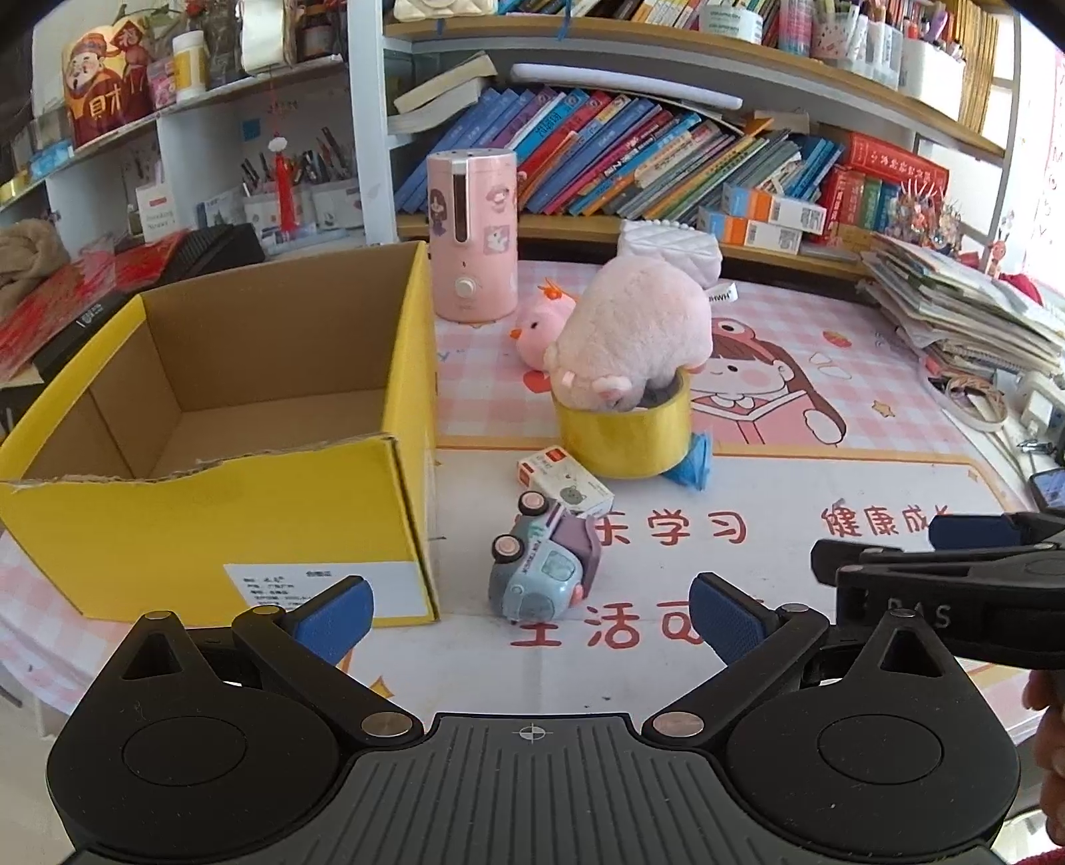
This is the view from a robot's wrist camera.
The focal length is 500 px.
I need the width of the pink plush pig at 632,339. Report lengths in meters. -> 0.074 m
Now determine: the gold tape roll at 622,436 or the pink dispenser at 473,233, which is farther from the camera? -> the pink dispenser
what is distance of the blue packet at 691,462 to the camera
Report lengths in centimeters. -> 29.5 cm
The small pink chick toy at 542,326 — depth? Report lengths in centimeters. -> 37.9 cm
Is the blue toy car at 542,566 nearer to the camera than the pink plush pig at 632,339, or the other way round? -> the blue toy car
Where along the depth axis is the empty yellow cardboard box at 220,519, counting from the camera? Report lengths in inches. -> 6.3 in
